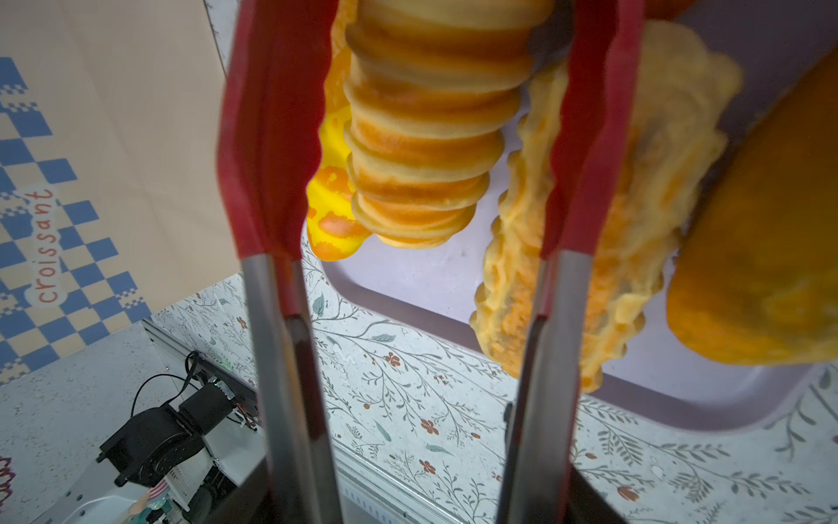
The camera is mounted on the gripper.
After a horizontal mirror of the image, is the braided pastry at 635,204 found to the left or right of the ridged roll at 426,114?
left
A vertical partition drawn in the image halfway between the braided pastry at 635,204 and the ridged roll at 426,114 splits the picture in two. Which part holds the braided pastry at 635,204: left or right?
right
